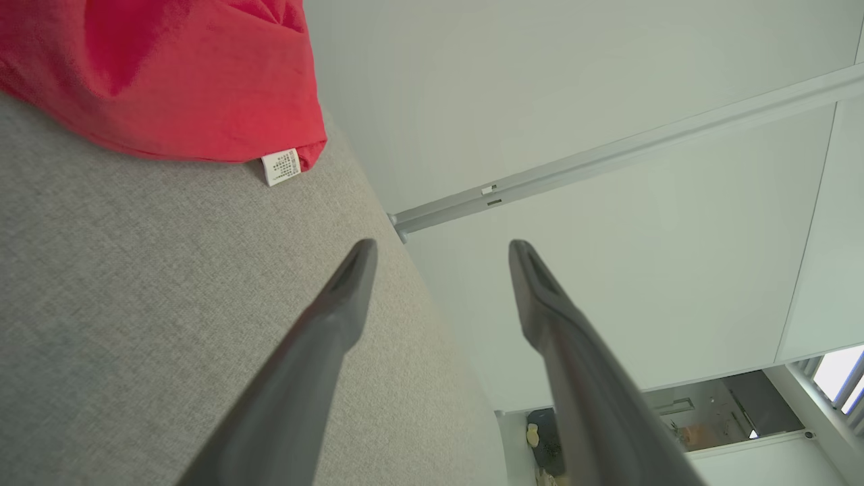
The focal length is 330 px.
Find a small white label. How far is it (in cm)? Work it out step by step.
Pixel: (283, 160)
Edges: (265, 171), (299, 162)
Apparent size = sqrt((299 - 265)**2 + (171 - 162)**2) = 35 px
Real size ~ 2.5 cm
Depth = focal length * real size / apparent size = 330 * 2.5 / 35 = 23.6 cm
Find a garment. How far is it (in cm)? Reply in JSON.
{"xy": [175, 78], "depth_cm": 13.2}
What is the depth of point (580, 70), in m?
0.549
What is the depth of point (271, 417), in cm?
5.8
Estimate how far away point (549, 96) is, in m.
0.577
